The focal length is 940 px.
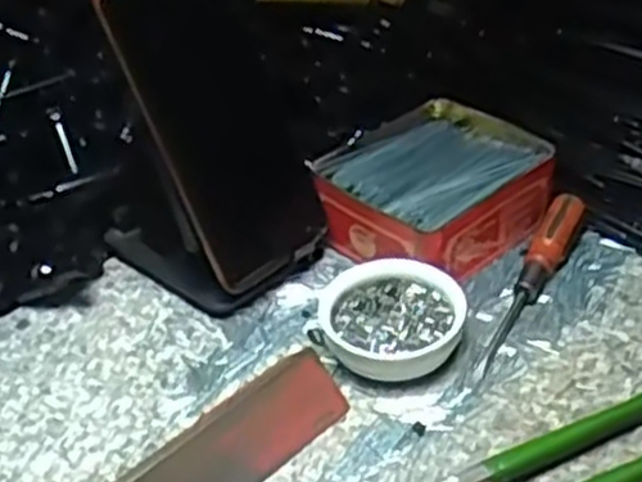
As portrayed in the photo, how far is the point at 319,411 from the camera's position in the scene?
17.66 inches

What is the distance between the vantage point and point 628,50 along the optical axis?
623 mm

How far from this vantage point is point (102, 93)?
1.925 ft

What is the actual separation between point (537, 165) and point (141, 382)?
0.249 metres

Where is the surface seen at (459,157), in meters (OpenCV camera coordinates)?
(0.087, -0.052, 0.580)

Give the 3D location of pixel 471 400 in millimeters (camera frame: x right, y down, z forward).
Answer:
(74, 78, 455)

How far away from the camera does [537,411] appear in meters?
0.449

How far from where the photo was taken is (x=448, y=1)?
0.716 metres

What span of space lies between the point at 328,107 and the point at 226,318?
0.180 metres

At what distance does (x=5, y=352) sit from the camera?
1.676ft

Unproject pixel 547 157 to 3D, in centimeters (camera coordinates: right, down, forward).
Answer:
(13.5, -4.9, 54.5)

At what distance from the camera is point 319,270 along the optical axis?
55.1cm

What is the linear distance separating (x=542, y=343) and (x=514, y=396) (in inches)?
1.62

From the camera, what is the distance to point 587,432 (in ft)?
1.394

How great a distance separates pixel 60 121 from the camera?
572 mm
